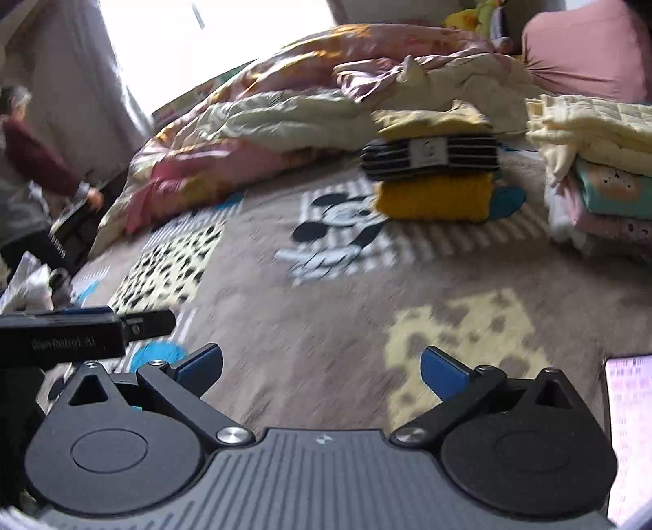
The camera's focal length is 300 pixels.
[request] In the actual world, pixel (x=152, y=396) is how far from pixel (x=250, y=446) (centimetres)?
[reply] 3.5 centimetres.
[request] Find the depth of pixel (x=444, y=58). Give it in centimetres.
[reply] 54.5 centimetres.
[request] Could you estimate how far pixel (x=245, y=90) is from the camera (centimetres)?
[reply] 88.0 centimetres.
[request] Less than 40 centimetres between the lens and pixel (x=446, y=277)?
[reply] Yes.
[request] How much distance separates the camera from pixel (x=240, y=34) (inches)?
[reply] 50.6 inches.
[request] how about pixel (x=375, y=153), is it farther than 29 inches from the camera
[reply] No.
